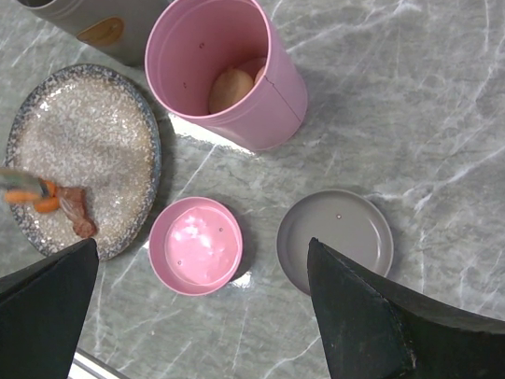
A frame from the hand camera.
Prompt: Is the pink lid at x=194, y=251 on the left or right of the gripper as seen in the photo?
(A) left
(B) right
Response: A

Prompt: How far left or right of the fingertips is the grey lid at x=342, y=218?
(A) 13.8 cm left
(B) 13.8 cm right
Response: B

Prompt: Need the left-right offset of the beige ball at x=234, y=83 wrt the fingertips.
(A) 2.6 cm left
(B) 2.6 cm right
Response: B

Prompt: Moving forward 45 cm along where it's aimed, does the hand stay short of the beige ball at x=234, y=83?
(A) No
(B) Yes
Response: A

